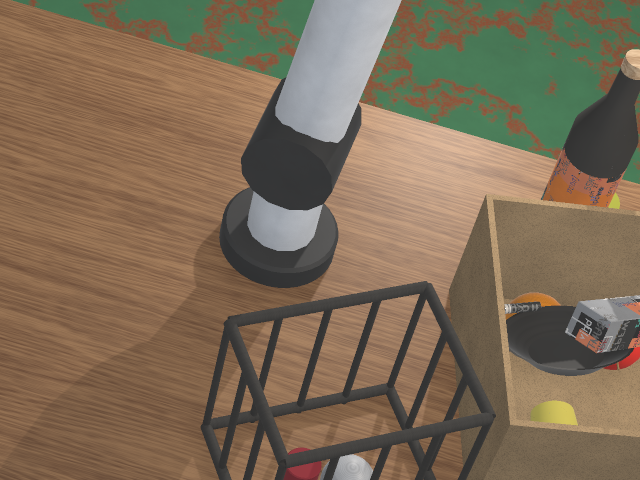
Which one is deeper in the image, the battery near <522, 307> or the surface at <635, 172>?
The surface at <635, 172>
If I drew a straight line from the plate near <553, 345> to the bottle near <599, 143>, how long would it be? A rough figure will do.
0.2 m
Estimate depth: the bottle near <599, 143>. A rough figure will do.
1.8 m
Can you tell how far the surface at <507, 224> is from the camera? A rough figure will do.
1.8 m
